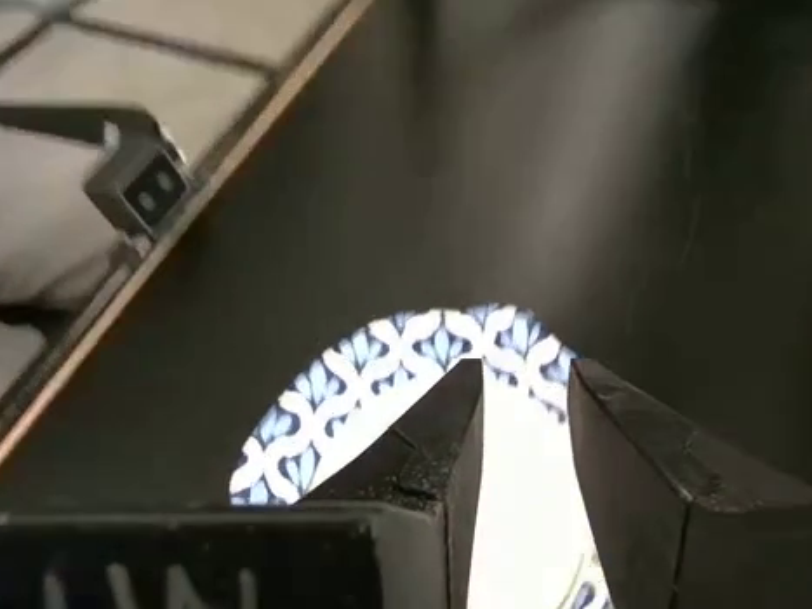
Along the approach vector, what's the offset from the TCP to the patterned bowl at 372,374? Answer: 15.4 centimeters
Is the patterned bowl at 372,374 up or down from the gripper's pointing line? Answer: down
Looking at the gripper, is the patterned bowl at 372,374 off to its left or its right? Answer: left
